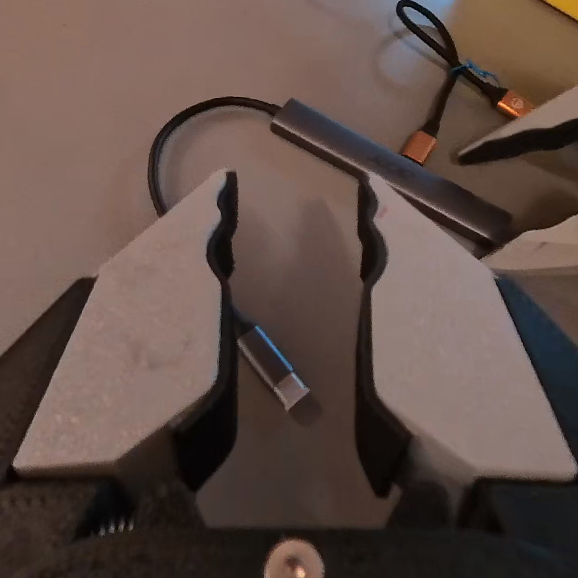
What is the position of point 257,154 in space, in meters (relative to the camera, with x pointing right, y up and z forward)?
(-0.014, 0.067, 0.229)

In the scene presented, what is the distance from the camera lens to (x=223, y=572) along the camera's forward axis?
0.05 meters

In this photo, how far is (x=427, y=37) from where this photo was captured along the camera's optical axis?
0.29 meters

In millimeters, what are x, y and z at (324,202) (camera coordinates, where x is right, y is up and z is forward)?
(17, 42, 223)

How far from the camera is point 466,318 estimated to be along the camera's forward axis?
0.281 feet

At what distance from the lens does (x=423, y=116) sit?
0.27 metres

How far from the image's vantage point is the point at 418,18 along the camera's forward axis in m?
0.31

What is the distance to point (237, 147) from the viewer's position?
22.9 cm

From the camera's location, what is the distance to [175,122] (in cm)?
21.8

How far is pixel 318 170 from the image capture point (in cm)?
23.1

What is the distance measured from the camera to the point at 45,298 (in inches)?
7.05
